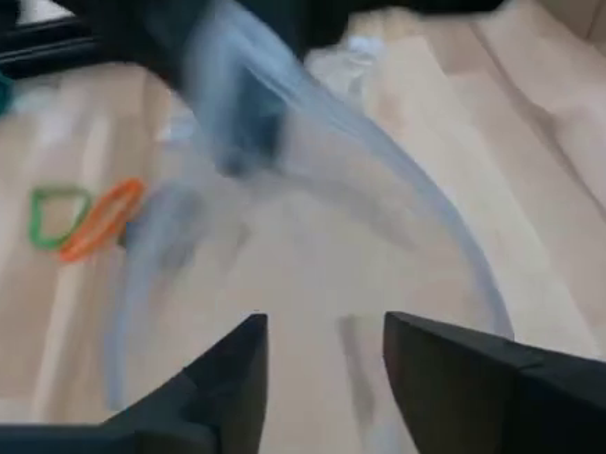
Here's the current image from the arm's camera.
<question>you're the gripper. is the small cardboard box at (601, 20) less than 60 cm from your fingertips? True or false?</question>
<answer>True</answer>
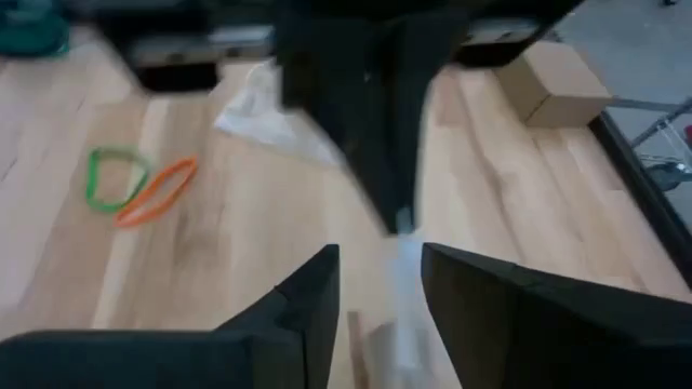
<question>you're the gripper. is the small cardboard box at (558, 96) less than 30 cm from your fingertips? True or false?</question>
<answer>False</answer>
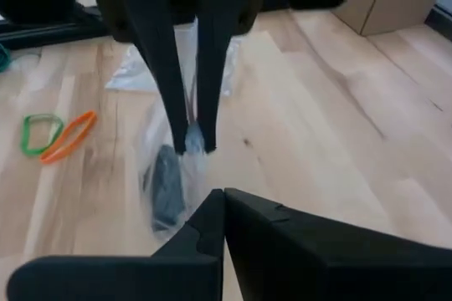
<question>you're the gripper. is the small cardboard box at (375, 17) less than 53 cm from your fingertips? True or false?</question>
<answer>True</answer>
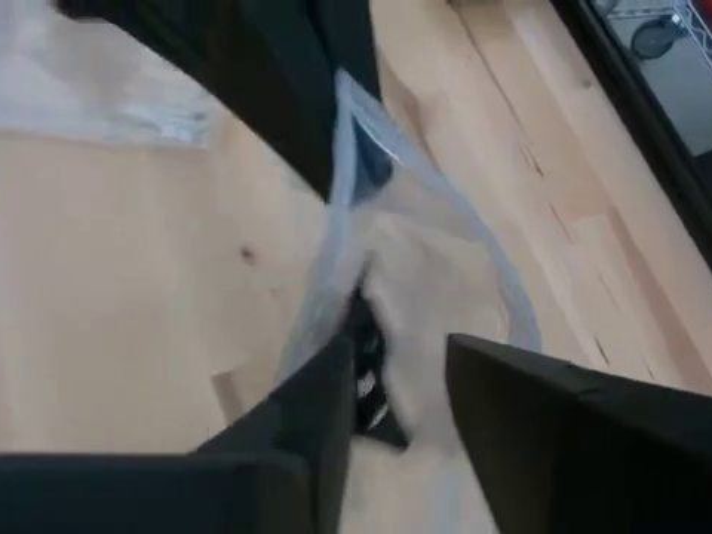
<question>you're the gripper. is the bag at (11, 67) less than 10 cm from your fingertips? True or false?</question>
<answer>False</answer>
